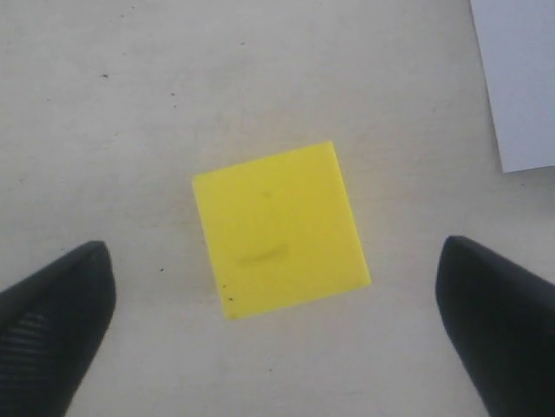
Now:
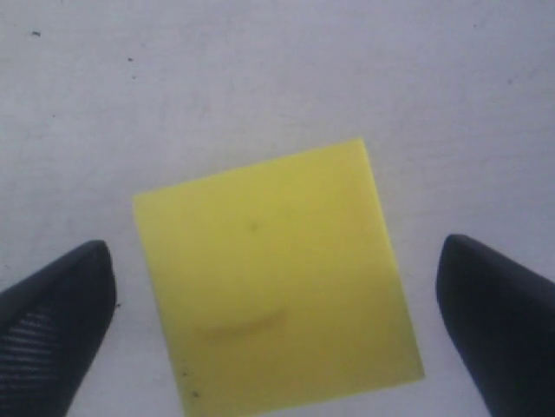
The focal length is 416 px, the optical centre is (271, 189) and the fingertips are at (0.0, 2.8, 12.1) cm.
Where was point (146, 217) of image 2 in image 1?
[201, 189]
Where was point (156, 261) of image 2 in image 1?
[207, 217]
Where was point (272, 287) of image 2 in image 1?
[279, 231]
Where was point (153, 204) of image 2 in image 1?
[206, 181]
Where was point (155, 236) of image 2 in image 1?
[206, 201]
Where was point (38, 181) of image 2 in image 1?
[104, 179]
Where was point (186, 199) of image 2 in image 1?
[226, 178]
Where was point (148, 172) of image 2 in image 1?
[186, 170]
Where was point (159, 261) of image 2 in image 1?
[208, 216]
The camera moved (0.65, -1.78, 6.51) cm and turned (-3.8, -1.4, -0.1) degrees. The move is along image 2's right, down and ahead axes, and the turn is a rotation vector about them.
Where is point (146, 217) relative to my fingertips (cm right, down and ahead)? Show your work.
Same point in image 1: (201, 189)
Lens distortion: small
With the camera's turn undone = (201, 189) rotated by (3.8, 1.4, 0.1) degrees = (211, 161)
Parallax in x = 211 - 146 = 65 px
Pixels from centre = 211 - 271 = -60 px
Depth = (focal length · move right - pixels from centre · move ahead) / parallax = (416 · 0.65 - (-60) · 6.51) / 65 = (270.4 - (-390.6)) / 65 = 661 / 65 = 10.2 cm
Right of the camera = (x - centre x) · depth / focal length = (146 - 271) · 10.2 / 416 = -3.1 cm
Down from the camera = (y - centre y) · depth / focal length = (217 - 189) · 10.2 / 416 = 0.7 cm
From the fingertips = (right, down, depth) - fingertips = (-3.1, 0.7, 10.2) - (0.0, 2.8, 12.1) = (-3.1, -2.1, -1.9) cm
Between the fingers? no
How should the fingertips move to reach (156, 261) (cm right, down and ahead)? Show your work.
Same point in image 1: (207, 217)
Lens distortion: small
With the camera's turn undone = (207, 217) rotated by (3.8, 1.4, 0.1) degrees = (217, 189)
Parallax in y = 189 - 261 = -72 px
Pixels from centre = 189 - 189 = 0 px
Depth = (focal length · move down - pixels from centre · move ahead) / parallax = (416 · (-1.78) - 0 · 6.51) / (-72) = (-740.48 - 0) / (-72) = -740.48 / (-72) = 10.3 cm
Right of the camera = (x - centre x) · depth / focal length = (156 - 271) · 10.3 / 416 = -2.8 cm
Down from the camera = (y - centre y) · depth / focal length = (261 - 189) · 10.3 / 416 = 1.8 cm
From the fingertips = (right, down, depth) - fingertips = (-2.8, 1.8, 10.3) - (0.0, 2.8, 12.1) = (-2.8, -1.0, -1.8) cm
Between the fingers? maybe
